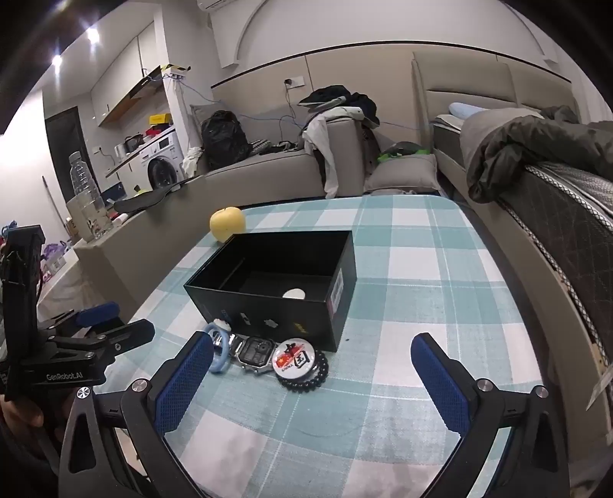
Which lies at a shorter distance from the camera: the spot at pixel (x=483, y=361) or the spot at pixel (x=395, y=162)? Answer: spot at pixel (x=483, y=361)
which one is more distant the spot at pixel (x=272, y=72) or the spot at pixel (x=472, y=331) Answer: spot at pixel (x=272, y=72)
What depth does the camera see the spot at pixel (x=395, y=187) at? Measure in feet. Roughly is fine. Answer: 4
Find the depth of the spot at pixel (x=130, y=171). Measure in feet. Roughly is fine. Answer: 6
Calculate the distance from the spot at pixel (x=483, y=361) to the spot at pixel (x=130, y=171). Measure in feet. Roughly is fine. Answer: 10
